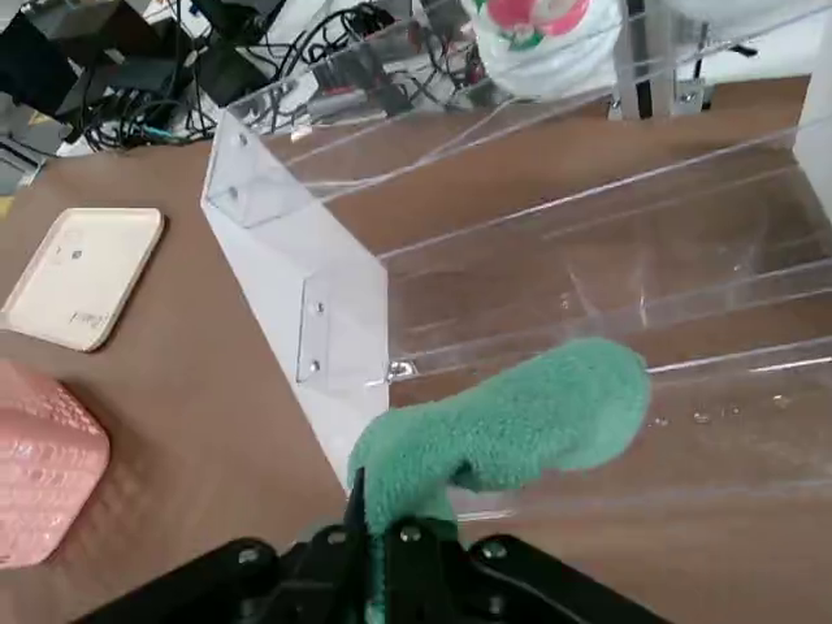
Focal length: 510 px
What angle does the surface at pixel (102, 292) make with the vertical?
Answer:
89 degrees
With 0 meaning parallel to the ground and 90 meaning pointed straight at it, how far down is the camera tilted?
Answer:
54 degrees
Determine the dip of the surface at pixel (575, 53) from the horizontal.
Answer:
85 degrees
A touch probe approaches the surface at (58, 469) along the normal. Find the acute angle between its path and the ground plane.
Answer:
8 degrees
